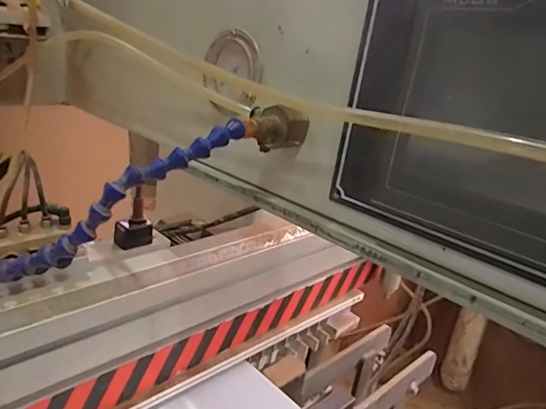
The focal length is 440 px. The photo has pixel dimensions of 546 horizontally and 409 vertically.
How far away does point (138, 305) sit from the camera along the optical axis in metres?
0.501

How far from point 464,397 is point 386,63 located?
2175 mm

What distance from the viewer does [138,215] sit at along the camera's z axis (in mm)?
797

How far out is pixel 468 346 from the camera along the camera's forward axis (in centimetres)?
204.0

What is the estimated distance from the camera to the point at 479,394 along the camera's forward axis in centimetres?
210.4

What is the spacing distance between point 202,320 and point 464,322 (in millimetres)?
1724

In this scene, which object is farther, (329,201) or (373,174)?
(329,201)

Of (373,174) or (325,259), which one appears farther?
(325,259)

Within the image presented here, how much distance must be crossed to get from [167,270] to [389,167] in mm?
324

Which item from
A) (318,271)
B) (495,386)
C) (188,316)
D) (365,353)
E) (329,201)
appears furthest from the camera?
(495,386)

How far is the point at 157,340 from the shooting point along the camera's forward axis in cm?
54.7

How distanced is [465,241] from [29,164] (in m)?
0.434

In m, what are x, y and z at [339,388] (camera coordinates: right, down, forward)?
(0.118, 0.347, 0.871)

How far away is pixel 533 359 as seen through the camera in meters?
1.969

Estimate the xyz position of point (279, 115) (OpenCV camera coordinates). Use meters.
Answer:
(0.004, -0.070, 0.345)

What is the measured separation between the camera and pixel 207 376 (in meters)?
0.629

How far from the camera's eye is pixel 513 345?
2.060 metres

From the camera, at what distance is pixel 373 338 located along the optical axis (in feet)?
2.953

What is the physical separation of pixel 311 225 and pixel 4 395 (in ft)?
1.158

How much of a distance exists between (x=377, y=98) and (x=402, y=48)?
1.31 inches

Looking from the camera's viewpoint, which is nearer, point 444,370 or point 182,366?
point 182,366

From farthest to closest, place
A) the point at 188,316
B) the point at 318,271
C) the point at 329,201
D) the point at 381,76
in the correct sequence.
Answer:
the point at 318,271 → the point at 188,316 → the point at 329,201 → the point at 381,76

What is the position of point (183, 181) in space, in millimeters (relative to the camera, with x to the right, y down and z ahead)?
(-222, -57, 1047)
